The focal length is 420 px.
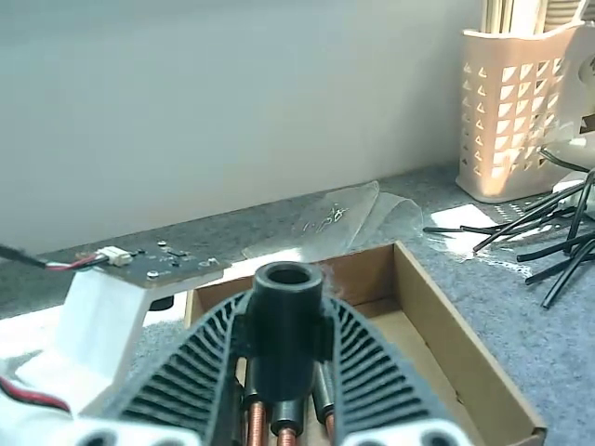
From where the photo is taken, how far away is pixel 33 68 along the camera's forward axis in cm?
38.1

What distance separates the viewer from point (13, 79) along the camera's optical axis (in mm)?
381

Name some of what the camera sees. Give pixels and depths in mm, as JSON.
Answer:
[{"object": "upright black sleeve", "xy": [286, 340], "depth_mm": 113}]

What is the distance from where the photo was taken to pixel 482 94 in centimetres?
39.3

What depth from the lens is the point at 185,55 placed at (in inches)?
15.98

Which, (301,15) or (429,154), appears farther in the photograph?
(429,154)

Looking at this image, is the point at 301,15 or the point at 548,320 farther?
the point at 301,15

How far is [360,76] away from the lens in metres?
0.456

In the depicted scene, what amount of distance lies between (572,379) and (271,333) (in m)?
0.222

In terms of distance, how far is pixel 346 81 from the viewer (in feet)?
1.491

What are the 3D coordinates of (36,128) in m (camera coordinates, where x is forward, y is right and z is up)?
(0.405, -0.261, 0.092)

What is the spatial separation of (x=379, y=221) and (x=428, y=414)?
0.335 metres

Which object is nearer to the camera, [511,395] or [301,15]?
[511,395]

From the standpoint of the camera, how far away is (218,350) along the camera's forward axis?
9.9 centimetres

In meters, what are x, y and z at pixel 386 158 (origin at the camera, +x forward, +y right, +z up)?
(0.510, 0.095, 0.080)

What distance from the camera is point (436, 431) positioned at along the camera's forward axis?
0.074 m

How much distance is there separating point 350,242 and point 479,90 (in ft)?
0.626

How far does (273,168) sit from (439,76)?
0.215 metres
